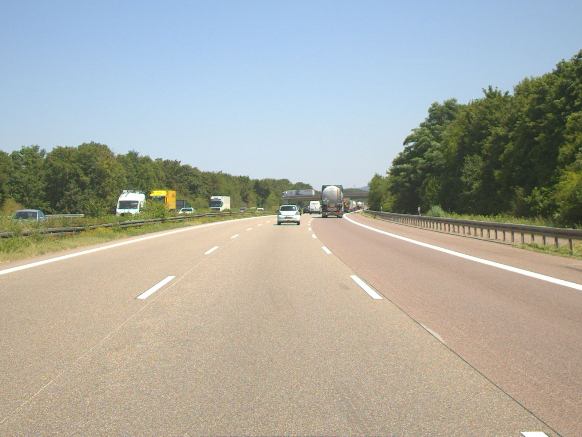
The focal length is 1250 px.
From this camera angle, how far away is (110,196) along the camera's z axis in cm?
6119

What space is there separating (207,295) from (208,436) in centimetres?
1240

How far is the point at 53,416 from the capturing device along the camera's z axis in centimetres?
885

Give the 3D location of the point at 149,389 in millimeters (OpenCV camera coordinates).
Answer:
(-1177, 1411, 10337)

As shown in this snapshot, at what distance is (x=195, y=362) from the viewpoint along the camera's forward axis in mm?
11972

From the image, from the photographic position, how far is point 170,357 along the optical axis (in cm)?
1229

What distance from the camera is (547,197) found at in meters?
79.6

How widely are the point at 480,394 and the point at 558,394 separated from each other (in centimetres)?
64

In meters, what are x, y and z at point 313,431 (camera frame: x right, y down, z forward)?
(0.15, 1.41, 8.31)

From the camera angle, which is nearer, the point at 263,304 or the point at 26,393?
the point at 26,393

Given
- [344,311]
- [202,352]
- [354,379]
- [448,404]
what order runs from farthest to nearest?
1. [344,311]
2. [202,352]
3. [354,379]
4. [448,404]

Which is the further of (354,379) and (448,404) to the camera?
(354,379)

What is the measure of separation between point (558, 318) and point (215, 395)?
7895mm

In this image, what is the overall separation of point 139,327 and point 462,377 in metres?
5.34

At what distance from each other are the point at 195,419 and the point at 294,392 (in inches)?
64.6

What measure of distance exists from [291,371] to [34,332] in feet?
14.4

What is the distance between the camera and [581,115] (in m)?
73.1

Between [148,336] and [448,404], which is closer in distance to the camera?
[448,404]

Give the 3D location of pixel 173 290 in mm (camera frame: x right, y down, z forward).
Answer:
(-2032, 1243, 21592)

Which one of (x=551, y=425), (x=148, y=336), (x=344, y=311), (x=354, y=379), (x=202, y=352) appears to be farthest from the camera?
(x=344, y=311)

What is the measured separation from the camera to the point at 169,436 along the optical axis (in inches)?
323

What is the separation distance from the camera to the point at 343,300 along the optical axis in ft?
64.0

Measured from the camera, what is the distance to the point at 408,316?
1683 centimetres
